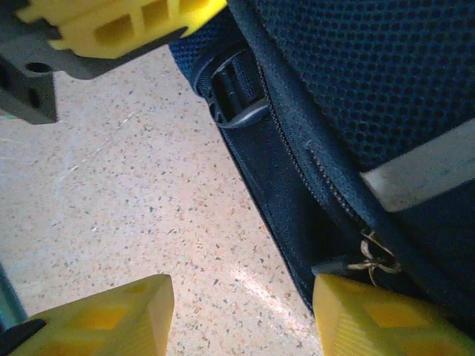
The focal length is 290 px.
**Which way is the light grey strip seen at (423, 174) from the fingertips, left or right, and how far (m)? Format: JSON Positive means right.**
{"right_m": 0.032}

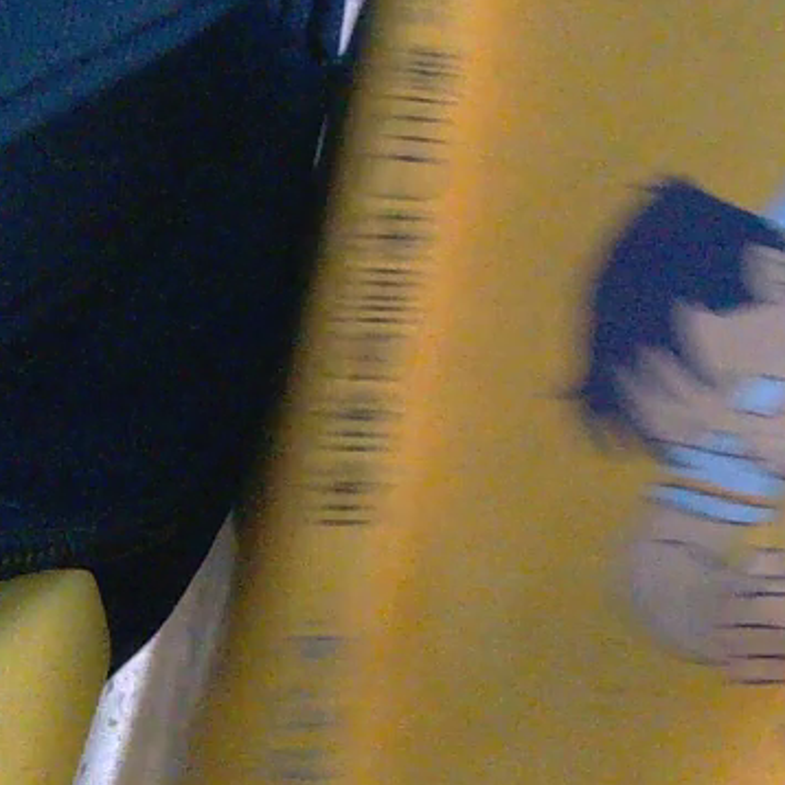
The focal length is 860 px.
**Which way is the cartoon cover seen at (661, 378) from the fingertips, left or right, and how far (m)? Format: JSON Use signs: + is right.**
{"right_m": 0.024}

